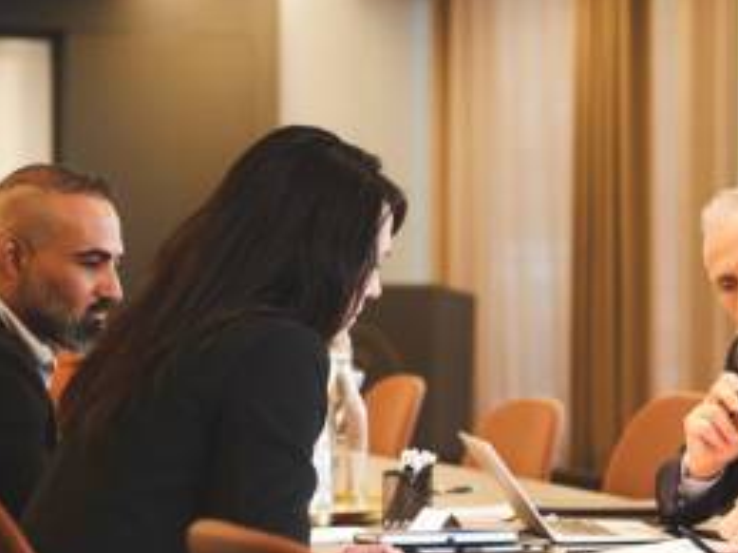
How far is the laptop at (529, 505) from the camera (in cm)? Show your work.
Opposite edges: (458, 435), (661, 539)
Physical size ~ 41.5 cm
Apparent size = sqrt((661 - 458)**2 + (539 - 435)**2) = 228 px
Focal length ~ 2240 px
Distance = focal length * physical size / apparent size = 2240 * 41.5 / 228 = 407.7 cm
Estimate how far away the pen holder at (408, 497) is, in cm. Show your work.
Opposite edges: (432, 466), (384, 527)
Physical size ~ 14.6 cm
Apparent size = sqrt((432 - 384)**2 + (527 - 466)**2) = 78 px
Distance = focal length * physical size / apparent size = 2240 * 14.6 / 78 = 419.3 cm
